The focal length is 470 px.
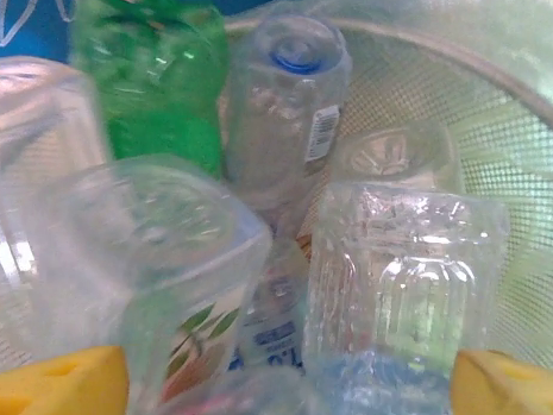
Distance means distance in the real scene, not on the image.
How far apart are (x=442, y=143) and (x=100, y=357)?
0.577 ft

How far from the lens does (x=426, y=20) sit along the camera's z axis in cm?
19.6

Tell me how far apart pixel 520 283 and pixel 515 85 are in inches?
3.21

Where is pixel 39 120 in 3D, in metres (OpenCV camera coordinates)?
(-0.075, -0.027, 0.148)

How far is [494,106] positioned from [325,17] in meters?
0.084

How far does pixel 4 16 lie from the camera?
1.231ft

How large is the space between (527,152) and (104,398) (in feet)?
0.548

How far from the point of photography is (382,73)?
0.695 ft

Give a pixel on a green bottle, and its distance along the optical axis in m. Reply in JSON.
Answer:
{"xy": [162, 79], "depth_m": 0.171}

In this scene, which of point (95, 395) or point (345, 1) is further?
point (345, 1)

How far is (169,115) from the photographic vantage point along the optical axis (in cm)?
17.7

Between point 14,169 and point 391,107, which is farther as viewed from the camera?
point 391,107

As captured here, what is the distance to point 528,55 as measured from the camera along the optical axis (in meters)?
0.176

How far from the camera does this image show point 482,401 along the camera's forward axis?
0.081m

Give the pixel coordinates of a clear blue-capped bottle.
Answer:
[287,96]

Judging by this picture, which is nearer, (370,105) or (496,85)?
(496,85)

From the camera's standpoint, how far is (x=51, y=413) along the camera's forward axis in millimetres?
67

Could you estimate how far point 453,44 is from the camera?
7.34 inches

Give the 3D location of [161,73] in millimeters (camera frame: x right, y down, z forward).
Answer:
(-42, -49, 170)
